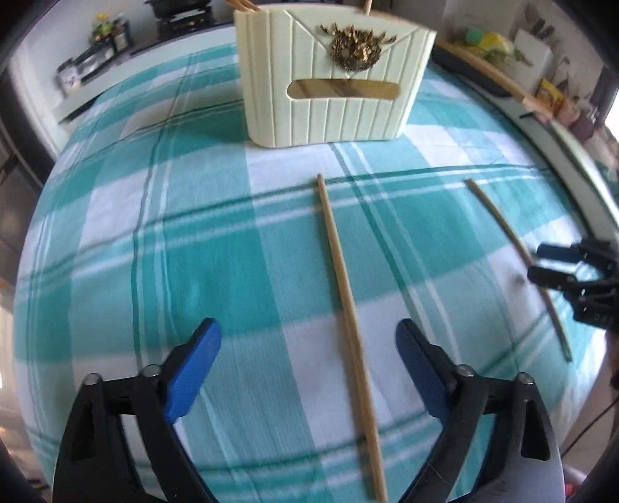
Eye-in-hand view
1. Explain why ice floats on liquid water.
Ice floats because it is less dense than liquid water.
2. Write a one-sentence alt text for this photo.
Robot grippers reach toward thin wooden sticks on a teal and white checked tablecloth, with a cream ribbed container behind them.
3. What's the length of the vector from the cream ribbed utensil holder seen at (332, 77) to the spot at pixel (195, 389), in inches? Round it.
8
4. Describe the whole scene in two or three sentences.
A table covered with a teal and white checked cloth has two thin wooden sticks lying on it and a cream ribbed container with a gold-coloured ornament at the back. Dark gripper fingers with blue pads frame the bottom of the view, and another dark gripper is by the stick on the right. A cluttered kitchen-like area is visible in the background.
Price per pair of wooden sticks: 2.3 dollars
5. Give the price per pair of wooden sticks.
2.3 dollars
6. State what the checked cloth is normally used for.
Covering a table
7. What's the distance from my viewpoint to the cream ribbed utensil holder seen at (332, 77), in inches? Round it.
6
